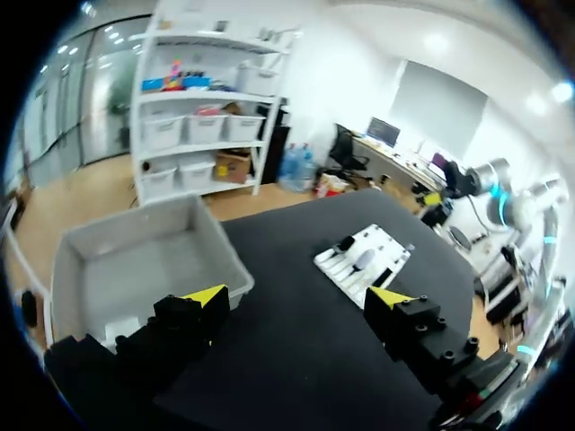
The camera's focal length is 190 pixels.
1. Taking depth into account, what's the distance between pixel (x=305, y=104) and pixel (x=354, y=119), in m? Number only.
1.04
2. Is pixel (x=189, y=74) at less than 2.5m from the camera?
yep
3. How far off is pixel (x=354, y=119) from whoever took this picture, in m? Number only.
2.67
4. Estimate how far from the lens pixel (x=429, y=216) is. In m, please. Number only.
2.07
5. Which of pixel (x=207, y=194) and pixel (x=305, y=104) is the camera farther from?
pixel (x=305, y=104)
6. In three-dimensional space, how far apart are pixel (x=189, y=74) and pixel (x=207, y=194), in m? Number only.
1.18
